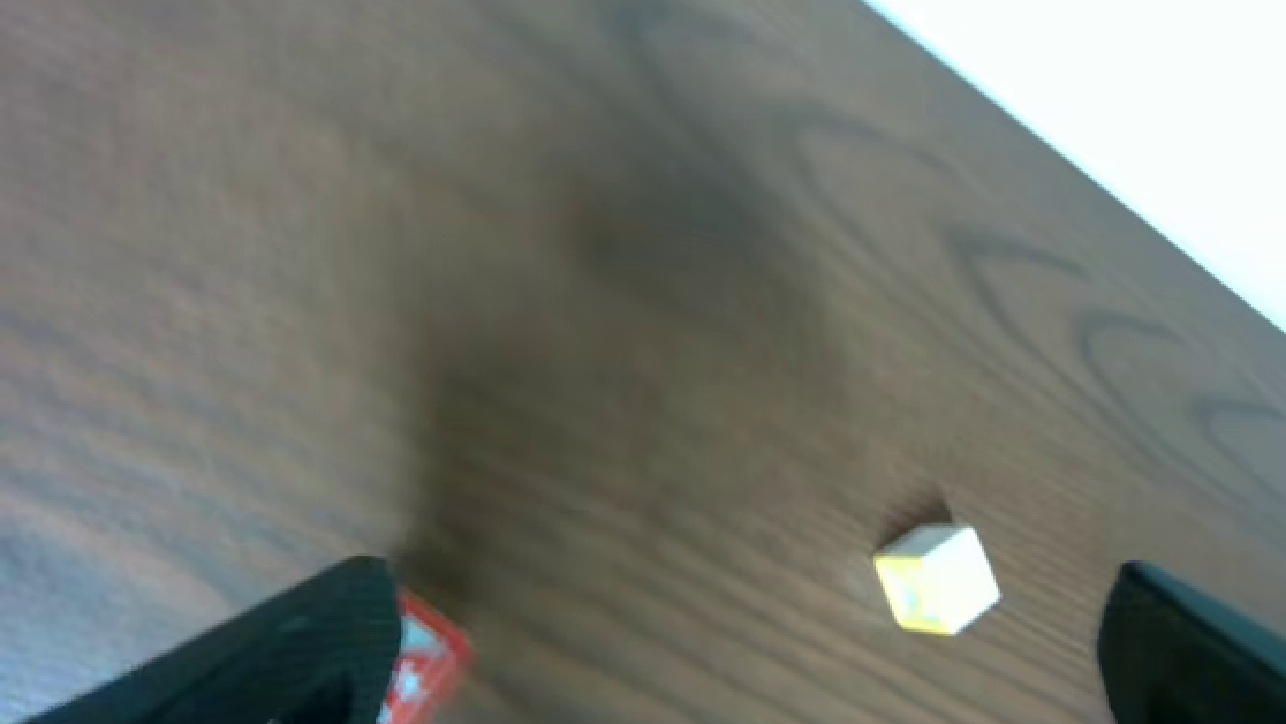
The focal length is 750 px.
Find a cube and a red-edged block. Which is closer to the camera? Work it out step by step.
Cube: pixel (934, 568), depth ≈ 28.3 cm
Red-edged block: pixel (432, 660), depth ≈ 19.2 cm
Depths: 19.2 < 28.3
Closer to the camera: red-edged block
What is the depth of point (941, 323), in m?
0.358
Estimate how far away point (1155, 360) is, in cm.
44.3
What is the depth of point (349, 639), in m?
0.084
